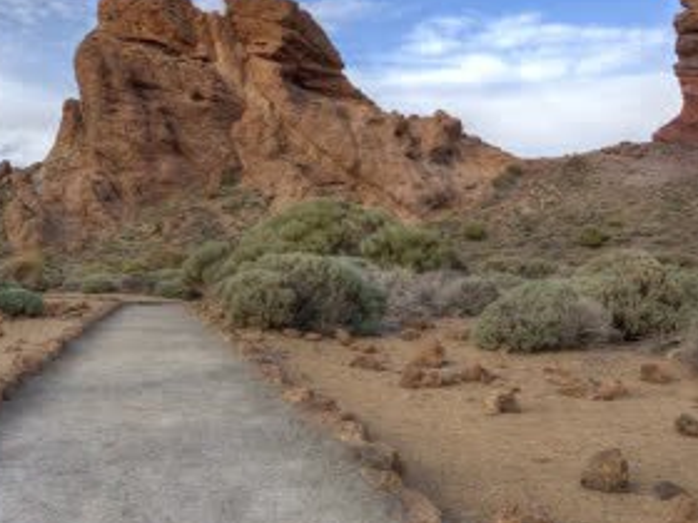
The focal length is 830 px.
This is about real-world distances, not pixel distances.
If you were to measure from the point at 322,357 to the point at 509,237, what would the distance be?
23.5 meters

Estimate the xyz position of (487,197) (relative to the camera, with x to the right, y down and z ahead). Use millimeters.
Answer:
(6032, -2918, 38788)

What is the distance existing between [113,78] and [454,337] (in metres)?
33.2

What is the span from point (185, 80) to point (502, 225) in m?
18.4

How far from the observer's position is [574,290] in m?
13.2

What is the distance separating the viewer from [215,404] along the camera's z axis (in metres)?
7.44

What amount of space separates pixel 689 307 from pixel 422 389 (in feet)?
18.9

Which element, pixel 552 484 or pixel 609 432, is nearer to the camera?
pixel 552 484

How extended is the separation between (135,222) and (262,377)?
105 feet

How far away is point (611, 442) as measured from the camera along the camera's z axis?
22.8 feet

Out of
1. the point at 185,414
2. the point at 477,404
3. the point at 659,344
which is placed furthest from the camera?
the point at 659,344

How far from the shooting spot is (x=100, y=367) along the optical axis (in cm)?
939

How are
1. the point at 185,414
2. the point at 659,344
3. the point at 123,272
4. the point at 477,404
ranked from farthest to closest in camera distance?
the point at 123,272
the point at 659,344
the point at 477,404
the point at 185,414

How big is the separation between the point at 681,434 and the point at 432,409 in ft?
6.47

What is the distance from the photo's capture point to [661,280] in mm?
13618

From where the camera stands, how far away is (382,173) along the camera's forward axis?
38.6m

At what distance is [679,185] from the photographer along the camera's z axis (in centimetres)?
3786

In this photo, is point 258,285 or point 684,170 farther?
point 684,170

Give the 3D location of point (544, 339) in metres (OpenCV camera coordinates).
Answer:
(2.54, 1.03, 11.83)

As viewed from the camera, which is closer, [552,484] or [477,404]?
[552,484]

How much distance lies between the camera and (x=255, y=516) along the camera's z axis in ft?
15.1

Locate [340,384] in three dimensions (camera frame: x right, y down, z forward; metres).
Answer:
(-0.12, 1.30, 8.99)

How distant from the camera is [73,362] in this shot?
9684 millimetres
